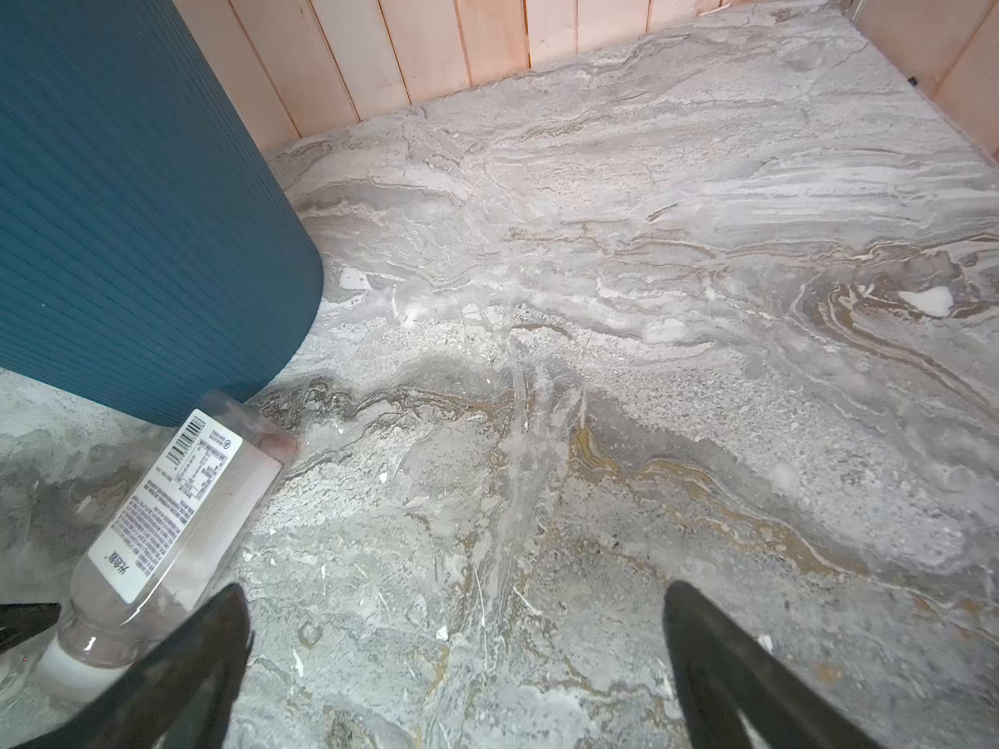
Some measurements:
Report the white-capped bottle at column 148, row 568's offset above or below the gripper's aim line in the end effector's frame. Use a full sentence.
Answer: The up/down move of the end effector in its own frame that lines it up with the white-capped bottle at column 148, row 568 is 10.1 cm down.
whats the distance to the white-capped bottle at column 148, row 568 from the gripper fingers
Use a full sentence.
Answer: The white-capped bottle at column 148, row 568 lies roughly 20.9 cm from the fingertips.
